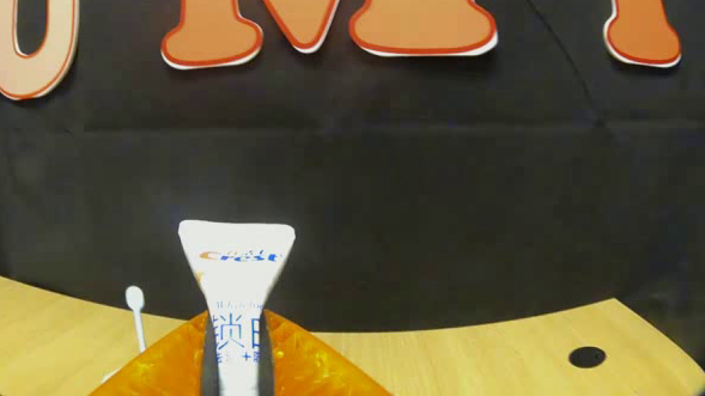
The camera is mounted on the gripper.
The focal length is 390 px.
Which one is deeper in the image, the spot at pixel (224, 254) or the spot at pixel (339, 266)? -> the spot at pixel (339, 266)
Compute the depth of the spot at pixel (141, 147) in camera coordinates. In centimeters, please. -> 39.1 cm
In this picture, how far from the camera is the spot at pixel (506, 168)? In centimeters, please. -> 37.8 cm
